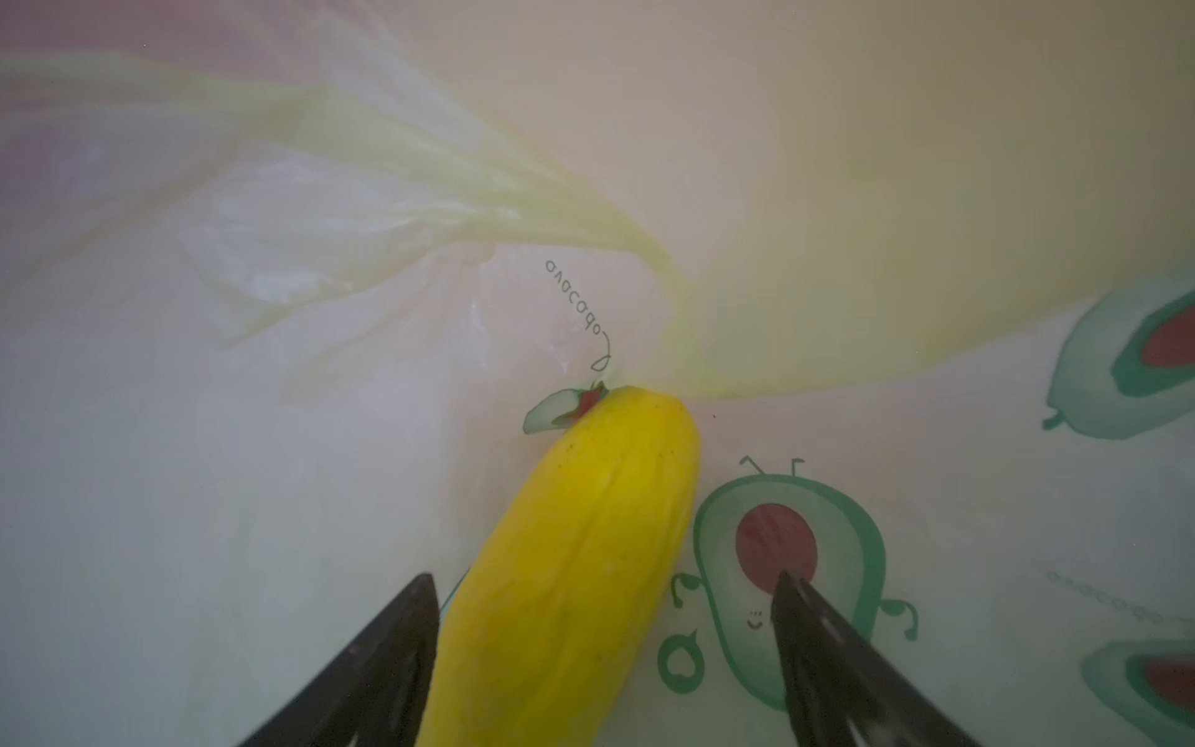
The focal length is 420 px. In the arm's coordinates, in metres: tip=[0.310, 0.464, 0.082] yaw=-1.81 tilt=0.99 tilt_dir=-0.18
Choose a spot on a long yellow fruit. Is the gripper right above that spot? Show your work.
Long yellow fruit: pixel (566, 582)
Going straight down, the gripper lands at: (607, 596)
Gap right in the image ≈ -0.011 m
Gap up in the image ≈ 0.002 m
Image right, in the arm's axes = (cos(yaw), sin(yaw)) = (cos(-1.81), sin(-1.81)) = (-0.237, -0.972)
Image up, in the arm's axes = (-sin(yaw), cos(yaw)) = (0.972, -0.237)
Move = gap right × image right + gap up × image up = -0.011 × (-0.237, -0.972) + 0.002 × (0.972, -0.237) = (0.005, 0.010) m
Target = tip + move = (0.310, 0.464) + (0.005, 0.010) = (0.315, 0.474) m
Length of the move = √(0.005² + 0.010²) = 0.011 m
Lined up (within 0.02 m)? 0.011 < 0.02, so yes
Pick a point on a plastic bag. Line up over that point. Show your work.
Plastic bag: pixel (309, 276)
Going straight down, the gripper lands at: (607, 596)
Gap right in the image ≈ -0.164 m
Gap up in the image ≈ 0.146 m
Image right, in the arm's axes = (cos(yaw), sin(yaw)) = (cos(-1.81), sin(-1.81)) = (-0.237, -0.972)
Image up, in the arm's axes = (-sin(yaw), cos(yaw)) = (0.972, -0.237)
Move = gap right × image right + gap up × image up = -0.164 × (-0.237, -0.972) + 0.146 × (0.972, -0.237) = (0.181, 0.125) m
Target = tip + move = (0.310, 0.464) + (0.181, 0.125) = (0.491, 0.589) m
Length of the move = √(0.181² + 0.125²) = 0.220 m
Lined up before moving (within 0.02 m)? 0.220 ≥ 0.02, so no
